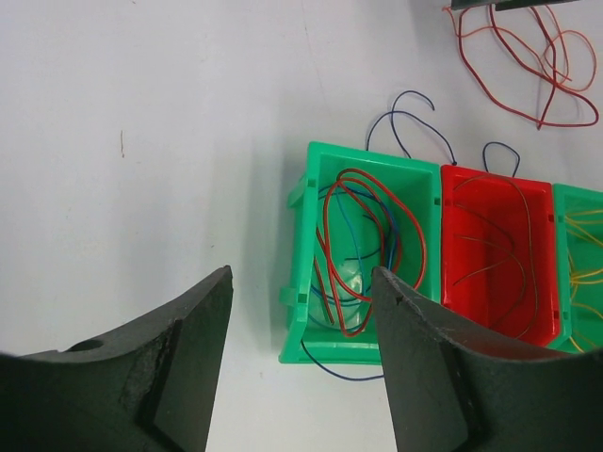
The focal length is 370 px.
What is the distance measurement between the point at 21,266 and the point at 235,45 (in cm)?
28.1

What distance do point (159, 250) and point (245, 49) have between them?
221 mm

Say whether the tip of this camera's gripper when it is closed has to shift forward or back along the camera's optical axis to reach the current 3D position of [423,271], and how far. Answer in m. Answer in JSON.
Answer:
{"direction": "forward", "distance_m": 0.157}

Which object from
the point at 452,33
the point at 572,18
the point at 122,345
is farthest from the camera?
the point at 572,18

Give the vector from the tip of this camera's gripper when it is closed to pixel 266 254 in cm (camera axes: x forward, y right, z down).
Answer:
(20.0, -3.5, 0.7)

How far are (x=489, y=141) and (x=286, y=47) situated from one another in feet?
0.853

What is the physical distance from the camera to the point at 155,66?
0.351 m

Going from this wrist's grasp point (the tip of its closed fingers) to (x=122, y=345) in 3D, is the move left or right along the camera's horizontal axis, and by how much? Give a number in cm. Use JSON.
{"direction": "left", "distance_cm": 3.4}

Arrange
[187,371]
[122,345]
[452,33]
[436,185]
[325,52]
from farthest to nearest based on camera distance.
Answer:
[452,33] → [325,52] → [436,185] → [187,371] → [122,345]

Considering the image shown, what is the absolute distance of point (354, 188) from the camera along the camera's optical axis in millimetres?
361

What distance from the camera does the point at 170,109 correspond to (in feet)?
1.141

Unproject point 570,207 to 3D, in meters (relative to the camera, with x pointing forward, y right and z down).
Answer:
(0.371, 0.271, -0.022)

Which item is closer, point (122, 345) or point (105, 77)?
point (122, 345)

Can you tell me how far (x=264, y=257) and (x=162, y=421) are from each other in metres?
0.272

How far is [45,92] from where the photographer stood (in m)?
0.323

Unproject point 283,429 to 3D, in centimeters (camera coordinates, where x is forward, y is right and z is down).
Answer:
(33.0, -2.0, 18.1)

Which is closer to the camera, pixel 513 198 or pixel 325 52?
pixel 513 198

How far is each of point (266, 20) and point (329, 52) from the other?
0.244ft

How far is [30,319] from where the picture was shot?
295 mm

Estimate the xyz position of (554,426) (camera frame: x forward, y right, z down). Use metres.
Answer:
(0.046, 0.032, 0.025)

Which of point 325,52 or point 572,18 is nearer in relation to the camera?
point 325,52

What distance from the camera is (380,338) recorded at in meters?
0.134

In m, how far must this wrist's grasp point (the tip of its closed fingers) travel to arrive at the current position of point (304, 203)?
0.144

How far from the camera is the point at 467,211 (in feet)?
1.305

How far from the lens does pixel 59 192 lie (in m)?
0.314

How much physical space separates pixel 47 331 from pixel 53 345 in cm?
1.2

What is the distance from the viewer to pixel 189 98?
35.4cm
